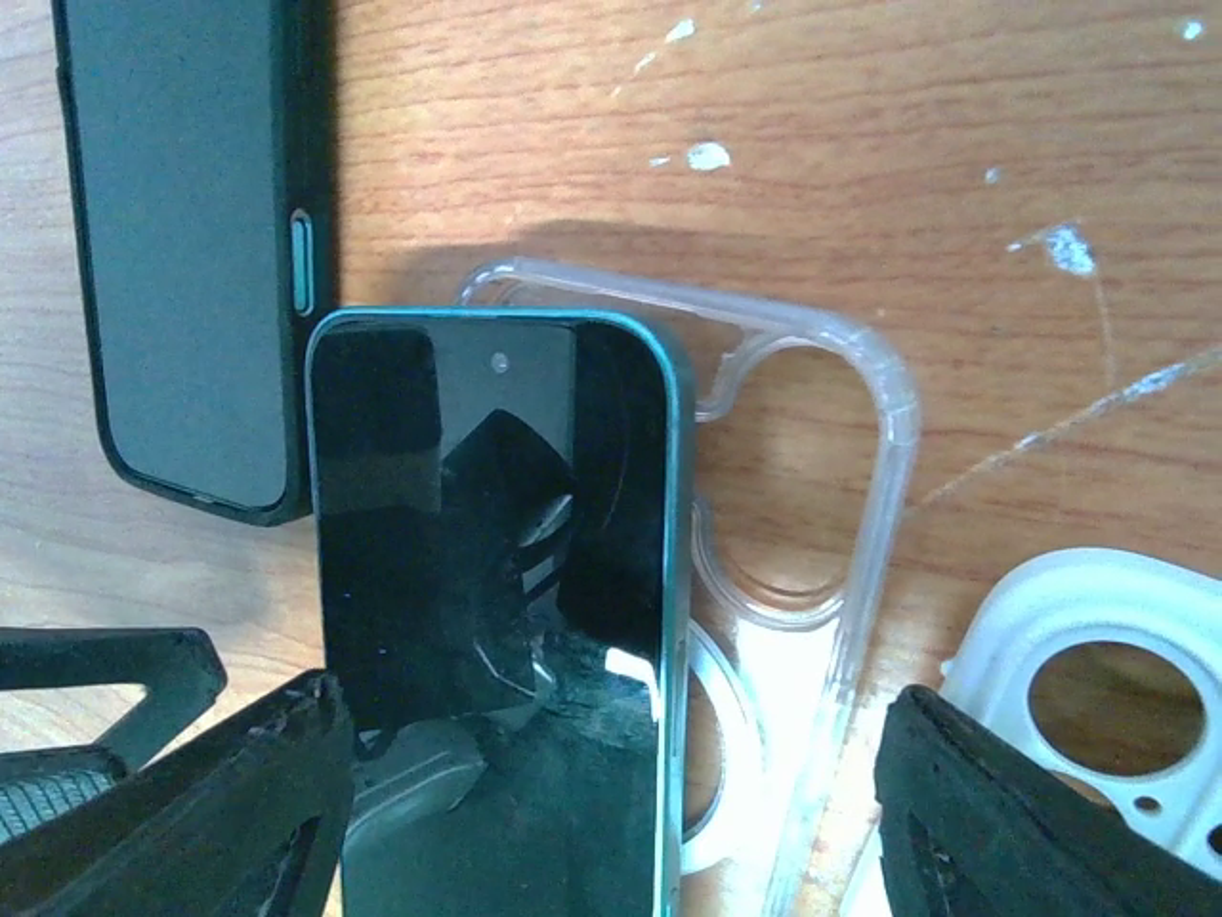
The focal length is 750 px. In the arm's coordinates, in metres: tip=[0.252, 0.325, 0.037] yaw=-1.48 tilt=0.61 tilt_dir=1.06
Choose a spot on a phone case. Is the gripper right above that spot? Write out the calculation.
Phone case: pixel (841, 440)
Spot straight below the gripper: (657, 679)
Offset right in the picture ≈ 0.020 m
Offset up in the picture ≈ 0.033 m
Picture right, in the arm's axes = (cos(yaw), sin(yaw)) = (cos(-1.48), sin(-1.48)) = (0.091, -0.996)
Picture up, in the arm's axes = (-sin(yaw), cos(yaw)) = (0.996, 0.091)
Move = offset right * picture right + offset up * picture up = 0.020 * (0.091, -0.996) + 0.033 * (0.996, 0.091) = (0.035, -0.017) m
New position = tip + move = (0.252, 0.325) + (0.035, -0.017) = (0.287, 0.308) m
Distance to move = sqrt(0.035^2 + (-0.017)^2) = 0.039 m
Lined up (within 0.02 m)? 0.039 >= 0.02, so no
